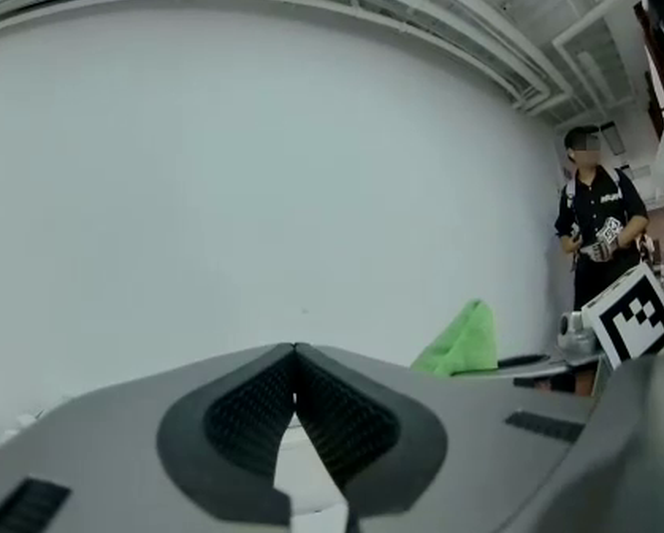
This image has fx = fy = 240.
Which is further into the scene, the point at x=255, y=216 or the point at x=376, y=24?
The point at x=376, y=24
Which is further into the scene, the point at x=428, y=325 or the point at x=495, y=267?
The point at x=495, y=267
Which is further into the scene, the point at x=474, y=48 or the point at x=358, y=73?
The point at x=474, y=48
